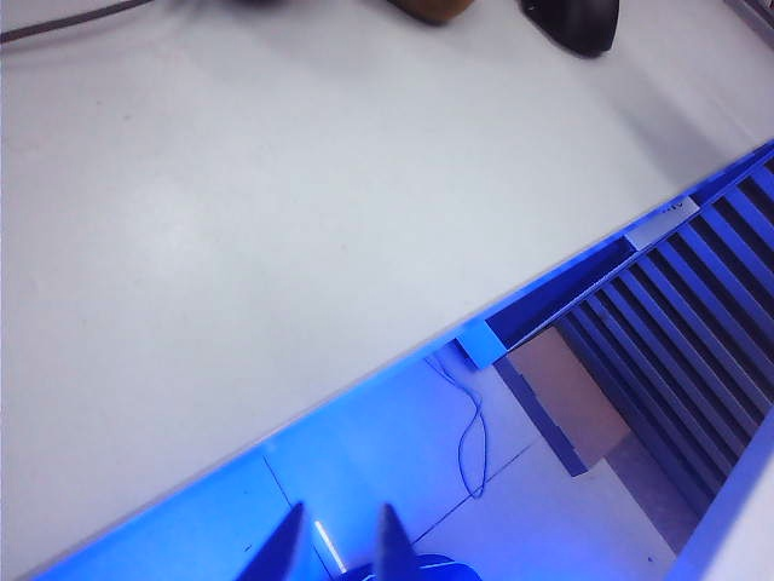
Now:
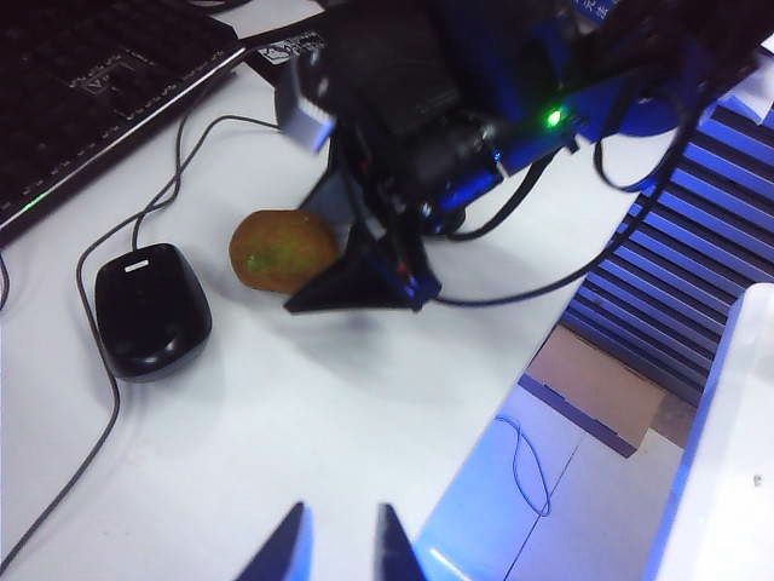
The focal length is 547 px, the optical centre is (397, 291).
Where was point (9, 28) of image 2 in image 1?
out of view
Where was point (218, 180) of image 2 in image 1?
out of view
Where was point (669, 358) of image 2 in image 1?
[649, 398]
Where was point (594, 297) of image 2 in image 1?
[601, 310]
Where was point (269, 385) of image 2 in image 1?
[359, 74]
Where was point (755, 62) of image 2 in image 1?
moved
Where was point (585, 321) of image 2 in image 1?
[582, 334]
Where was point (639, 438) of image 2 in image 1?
[591, 462]
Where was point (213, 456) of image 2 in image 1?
[270, 101]
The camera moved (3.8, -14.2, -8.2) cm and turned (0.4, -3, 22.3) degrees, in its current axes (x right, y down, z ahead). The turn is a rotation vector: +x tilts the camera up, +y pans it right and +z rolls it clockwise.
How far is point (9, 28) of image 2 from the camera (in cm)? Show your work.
Match in image 1: out of view, so can't triangulate
Depth ≈ 42.8 cm
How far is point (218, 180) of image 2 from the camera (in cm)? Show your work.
Match in image 1: out of view, so can't triangulate
Depth ≈ 43.2 cm
